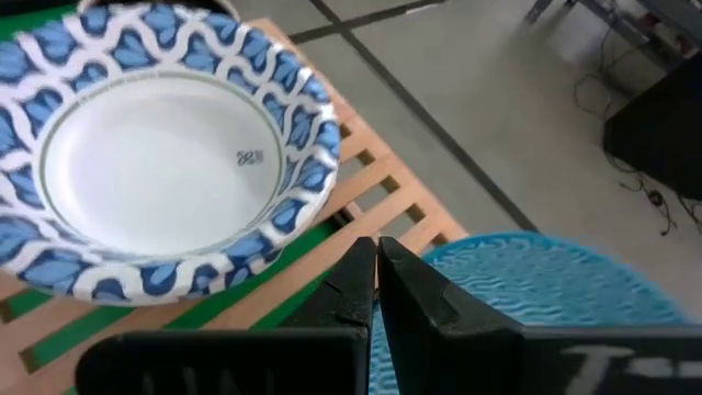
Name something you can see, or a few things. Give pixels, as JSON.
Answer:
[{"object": "pale blue bowl", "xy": [527, 296]}]

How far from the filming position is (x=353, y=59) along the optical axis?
183.6cm

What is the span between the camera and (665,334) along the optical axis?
0.035 m

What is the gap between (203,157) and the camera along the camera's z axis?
0.218 meters

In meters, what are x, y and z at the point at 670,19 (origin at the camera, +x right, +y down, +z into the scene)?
(1.744, -0.980, 1.935)

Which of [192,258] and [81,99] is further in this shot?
[81,99]

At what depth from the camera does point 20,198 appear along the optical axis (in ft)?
0.540

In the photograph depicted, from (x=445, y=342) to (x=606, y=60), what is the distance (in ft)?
9.911

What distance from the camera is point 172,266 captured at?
0.489 ft

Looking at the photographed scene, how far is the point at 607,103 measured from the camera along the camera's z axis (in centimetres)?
216.8

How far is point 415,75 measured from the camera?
1.892 m

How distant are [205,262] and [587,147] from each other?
2.260m

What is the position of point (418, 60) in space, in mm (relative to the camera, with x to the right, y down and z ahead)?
(374, -757, 1954)

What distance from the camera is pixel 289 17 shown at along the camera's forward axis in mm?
1879

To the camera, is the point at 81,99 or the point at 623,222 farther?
the point at 623,222

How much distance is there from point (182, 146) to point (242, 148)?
0.036 metres

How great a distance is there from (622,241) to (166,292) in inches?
80.78

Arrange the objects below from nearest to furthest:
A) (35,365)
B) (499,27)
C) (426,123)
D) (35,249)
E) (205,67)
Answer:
(35,249) < (35,365) < (205,67) < (426,123) < (499,27)
